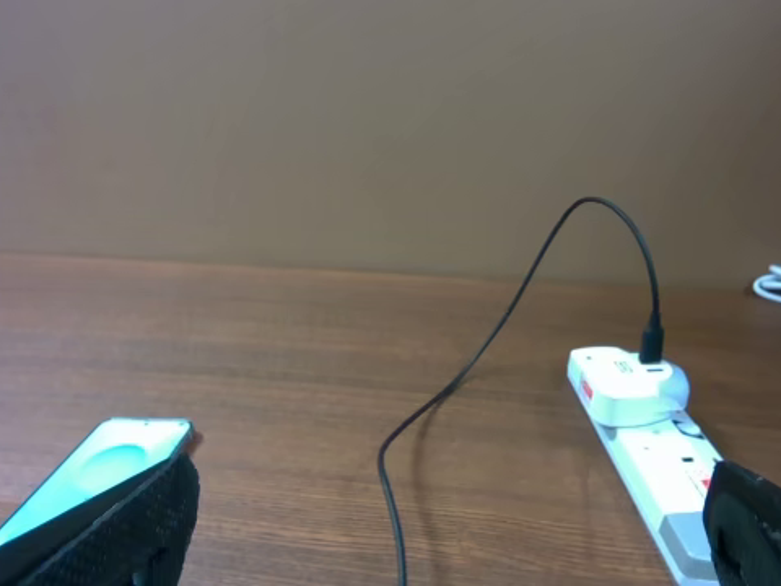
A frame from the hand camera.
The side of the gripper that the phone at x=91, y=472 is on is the left.
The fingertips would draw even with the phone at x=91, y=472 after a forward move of 18.1 cm.
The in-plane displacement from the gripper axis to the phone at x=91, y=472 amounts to 23.0 cm left and 17.1 cm down.
